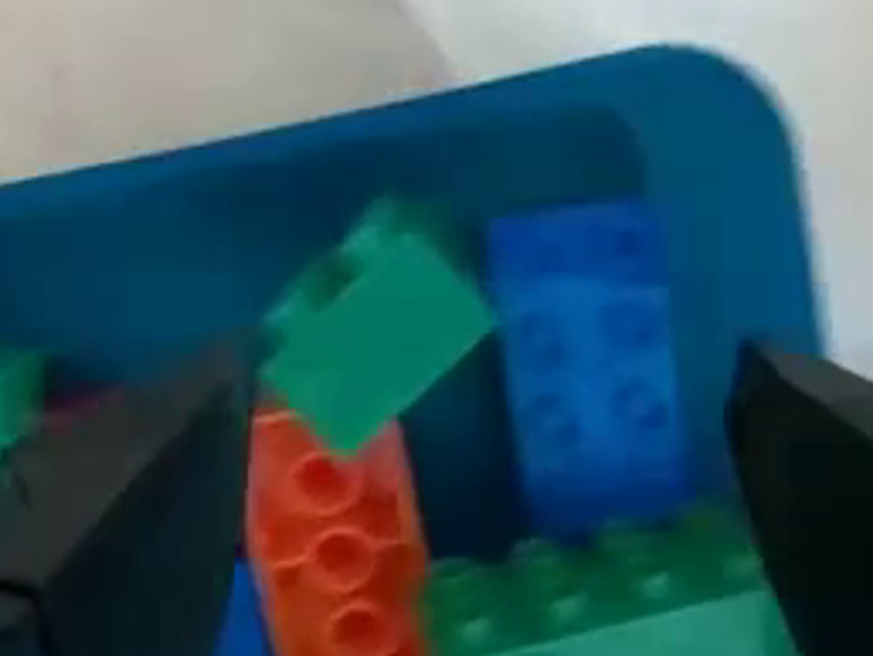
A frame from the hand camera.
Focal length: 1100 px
Suppose the picture is spun 180°: on which side of the blue block at <575, 260> does the orange block at <334, 514> land, right or left?

Right.

Suppose someone exchanges the positions of the orange block at <334, 514> and the blue block at <575, 260>; where would the blue block at <575, 260> sit relative to the orange block at <334, 514> in the photo, left or right?

Left.

Cropping in from just one edge, from which edge, top or bottom, would the orange block at <334, 514> survive longer than the blue block at <575, 260>?

Top.

Cropping in from just one edge, from which edge, bottom or top, would the blue block at <575, 260> survive longer than the orange block at <334, 514>?

Bottom.

